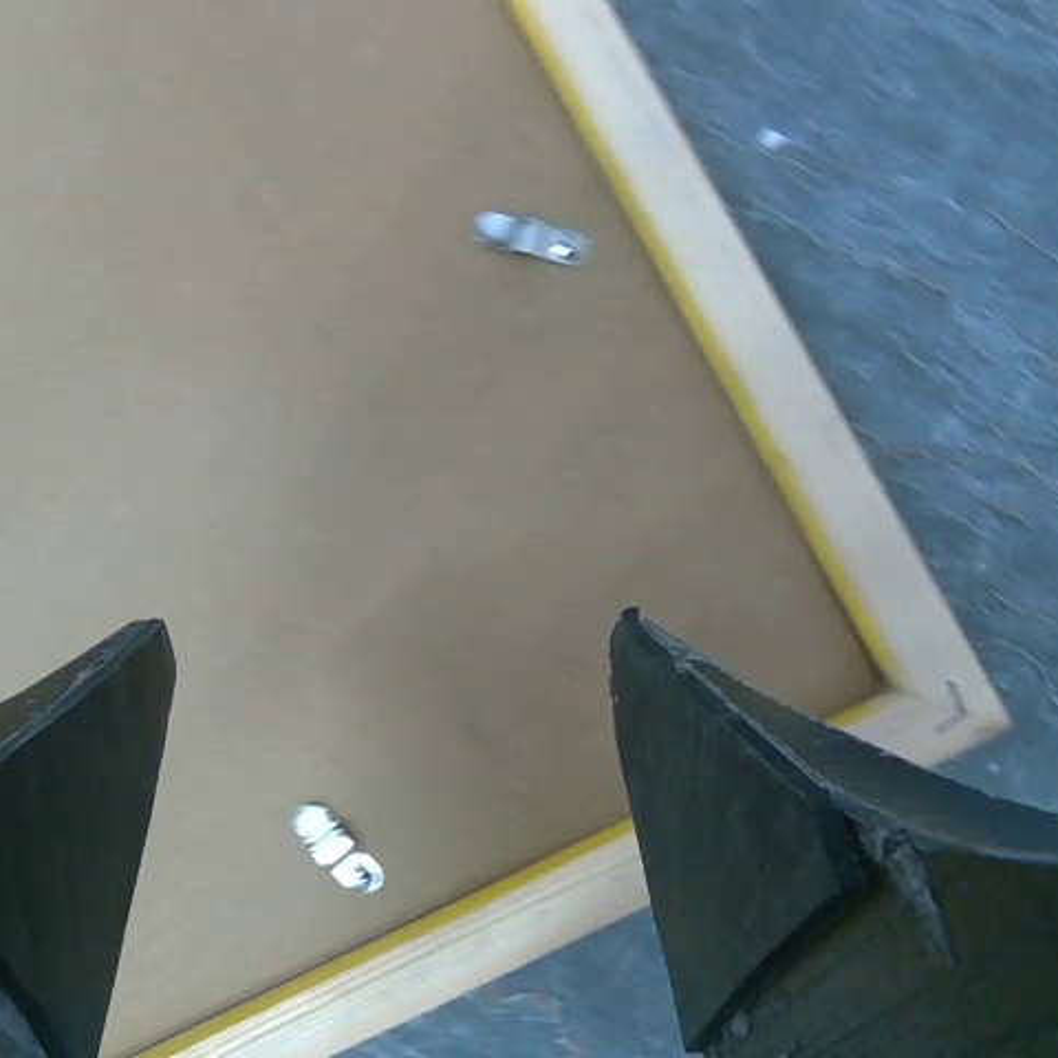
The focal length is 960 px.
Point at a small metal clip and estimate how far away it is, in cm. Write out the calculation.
Location: (510, 232)
Opposite edges: (473, 223), (587, 250)
Apparent span = √((587 - 473)² + (250 - 223)²) = 117 px
Physical span ≈ 2.6 cm
Depth = focal length · physical span / apparent span = 960 · 2.6 / 117 = 21.3 cm
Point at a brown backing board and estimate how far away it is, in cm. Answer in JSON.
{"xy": [3, 336], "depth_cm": 22.1}
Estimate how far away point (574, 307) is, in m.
0.212
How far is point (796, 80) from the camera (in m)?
0.207
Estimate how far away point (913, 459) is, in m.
0.205
